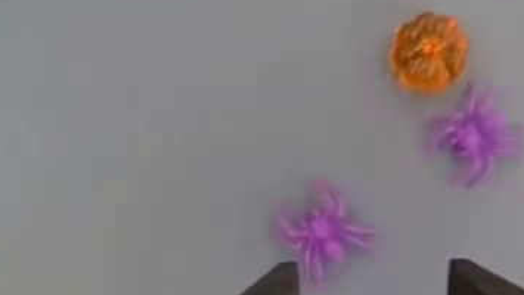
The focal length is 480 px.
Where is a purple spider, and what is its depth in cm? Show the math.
Location: (316, 232)
Endpoints: (295, 253), (346, 213)
Size in the image = sqrt((346 - 295)**2 + (253 - 213)**2) = 65 px
Physical size ~ 2.1 cm
Depth = focal length * physical size / size in the image = 480 * 2.1 / 65 = 15.5 cm
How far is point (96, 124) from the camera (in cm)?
15.1
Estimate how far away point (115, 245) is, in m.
0.154
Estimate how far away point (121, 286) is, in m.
0.155
